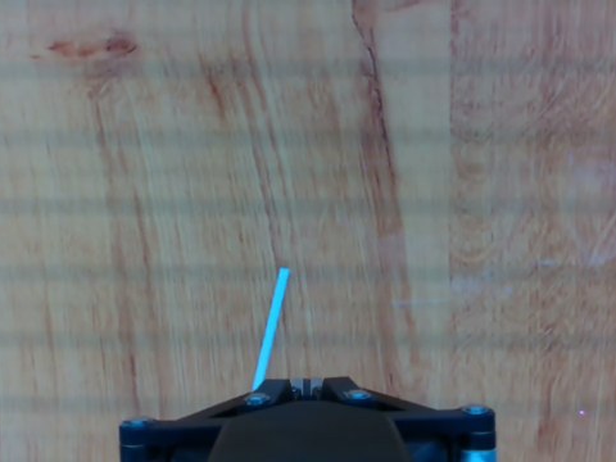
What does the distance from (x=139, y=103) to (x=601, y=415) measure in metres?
0.331

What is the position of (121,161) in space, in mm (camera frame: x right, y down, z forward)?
(-111, -41, 346)

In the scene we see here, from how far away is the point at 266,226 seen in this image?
34.6cm

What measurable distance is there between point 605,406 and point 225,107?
0.287 m

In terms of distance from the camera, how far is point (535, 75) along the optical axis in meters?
0.335

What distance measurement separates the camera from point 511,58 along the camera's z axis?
0.335 m

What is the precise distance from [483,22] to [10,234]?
0.997ft

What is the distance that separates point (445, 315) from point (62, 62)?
0.271 meters

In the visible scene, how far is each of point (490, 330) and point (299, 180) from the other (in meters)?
0.145

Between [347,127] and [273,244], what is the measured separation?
3.20 inches

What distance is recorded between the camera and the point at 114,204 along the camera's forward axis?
347 millimetres

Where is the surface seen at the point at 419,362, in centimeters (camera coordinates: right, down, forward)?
(6.7, 7.9, 34.7)

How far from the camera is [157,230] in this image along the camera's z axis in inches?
13.68

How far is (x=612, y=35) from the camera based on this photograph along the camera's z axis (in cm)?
33.2

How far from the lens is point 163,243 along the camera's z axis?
0.348 m

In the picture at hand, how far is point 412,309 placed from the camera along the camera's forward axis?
0.345 meters

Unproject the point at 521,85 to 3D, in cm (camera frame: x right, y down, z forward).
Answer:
(12.3, -8.4, 33.6)

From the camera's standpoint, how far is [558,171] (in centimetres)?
33.8
